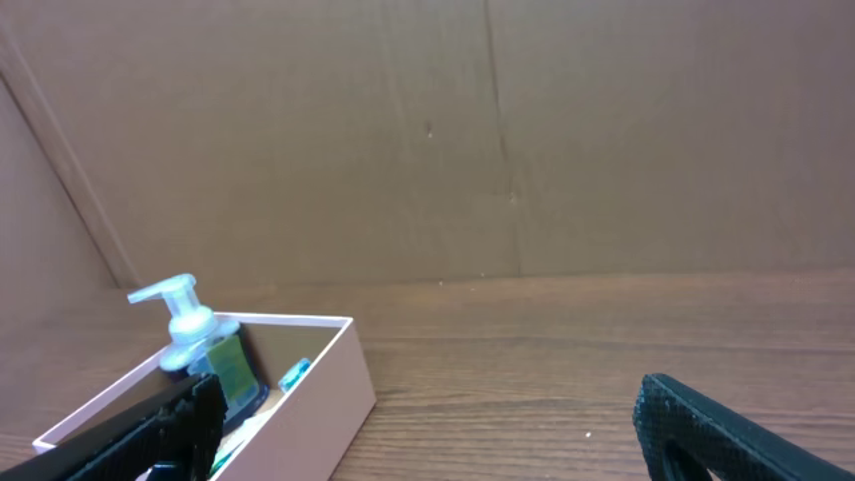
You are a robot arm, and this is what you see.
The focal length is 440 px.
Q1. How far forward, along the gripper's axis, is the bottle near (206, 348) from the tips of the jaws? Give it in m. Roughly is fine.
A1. 0.27

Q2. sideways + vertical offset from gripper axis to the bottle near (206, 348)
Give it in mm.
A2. left: 218, then down: 206

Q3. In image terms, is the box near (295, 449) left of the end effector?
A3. yes

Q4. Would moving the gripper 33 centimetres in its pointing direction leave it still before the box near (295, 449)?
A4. no

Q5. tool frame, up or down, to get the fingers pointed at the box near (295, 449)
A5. down

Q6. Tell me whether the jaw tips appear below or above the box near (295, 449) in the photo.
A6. above

